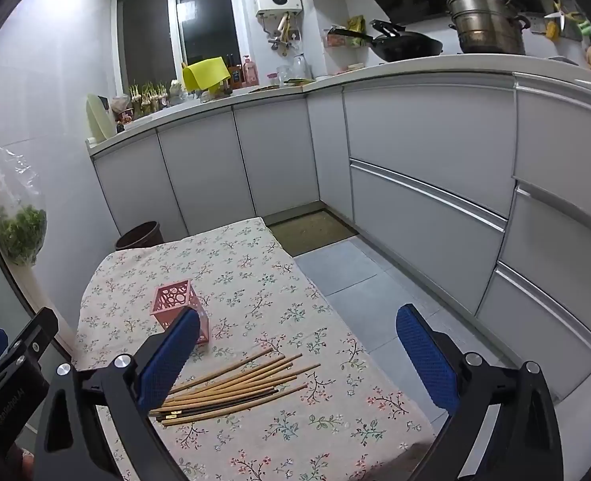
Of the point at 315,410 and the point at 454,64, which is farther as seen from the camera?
the point at 454,64

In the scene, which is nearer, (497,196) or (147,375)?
(147,375)

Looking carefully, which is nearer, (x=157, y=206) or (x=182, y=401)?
(x=182, y=401)

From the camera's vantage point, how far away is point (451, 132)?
18.83 inches

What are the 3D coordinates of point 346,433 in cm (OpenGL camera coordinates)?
(6.3, -24.1, -23.1)

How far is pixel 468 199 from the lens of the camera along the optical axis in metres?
0.505

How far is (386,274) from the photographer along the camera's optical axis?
0.938m

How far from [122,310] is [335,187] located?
108.0 cm

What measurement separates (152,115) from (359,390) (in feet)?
6.089

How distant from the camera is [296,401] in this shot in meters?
0.286

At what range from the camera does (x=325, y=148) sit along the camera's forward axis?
117.8 cm

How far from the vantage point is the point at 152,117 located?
1.316 m

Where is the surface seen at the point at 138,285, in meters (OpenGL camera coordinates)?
(-0.442, -0.127, -0.577)

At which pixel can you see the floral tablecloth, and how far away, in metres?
[263,281], 0.535 metres

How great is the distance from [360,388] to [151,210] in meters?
1.262

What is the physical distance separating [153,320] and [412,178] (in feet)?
2.682

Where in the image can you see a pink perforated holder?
[178,302]

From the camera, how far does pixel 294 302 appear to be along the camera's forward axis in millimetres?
460

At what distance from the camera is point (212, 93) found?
1315 mm
